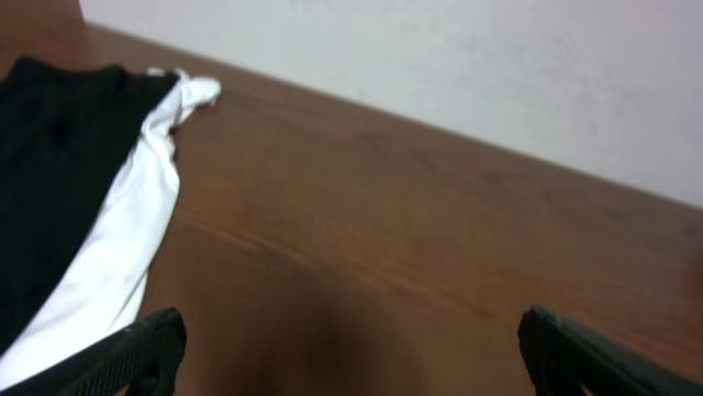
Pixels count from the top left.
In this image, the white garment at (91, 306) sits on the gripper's left.
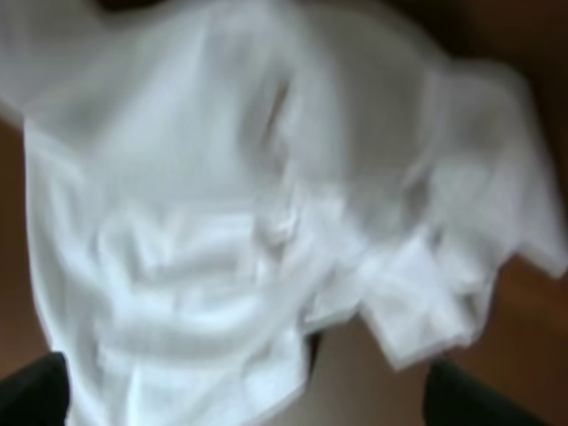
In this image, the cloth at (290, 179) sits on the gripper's right.
